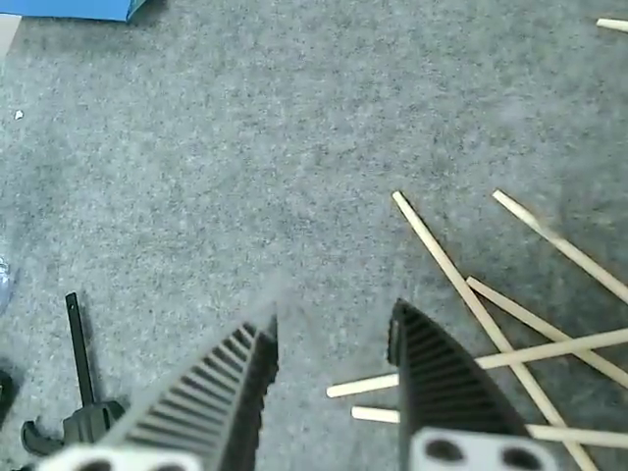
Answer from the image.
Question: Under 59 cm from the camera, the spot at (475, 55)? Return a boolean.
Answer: True

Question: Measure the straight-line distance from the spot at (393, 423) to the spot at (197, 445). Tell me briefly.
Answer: They're about 16.6 cm apart.

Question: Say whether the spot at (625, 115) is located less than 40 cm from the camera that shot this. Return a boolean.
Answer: True

